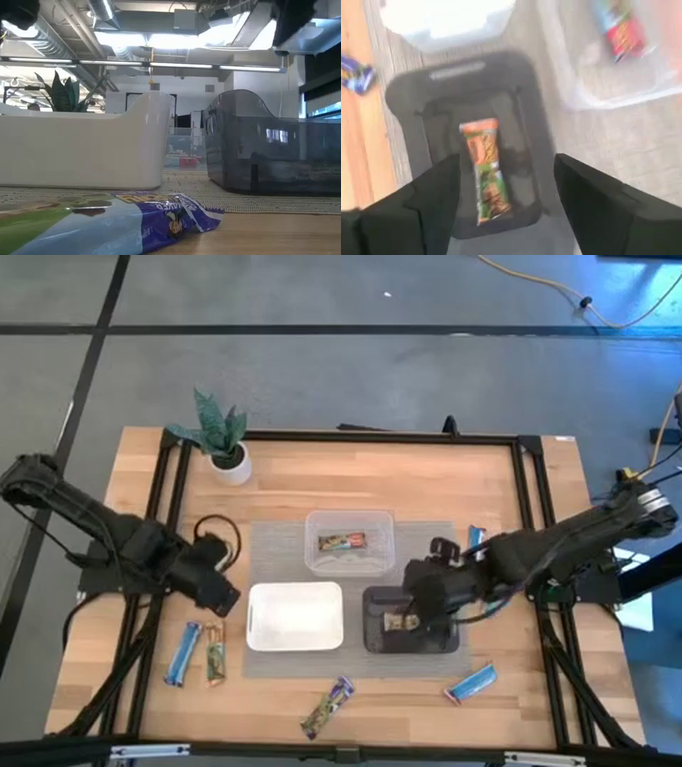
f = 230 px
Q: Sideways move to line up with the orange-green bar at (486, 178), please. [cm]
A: left 0.7
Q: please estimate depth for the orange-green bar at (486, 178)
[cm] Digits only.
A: 25.6
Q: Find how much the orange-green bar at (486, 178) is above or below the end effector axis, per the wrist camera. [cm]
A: down 8.7
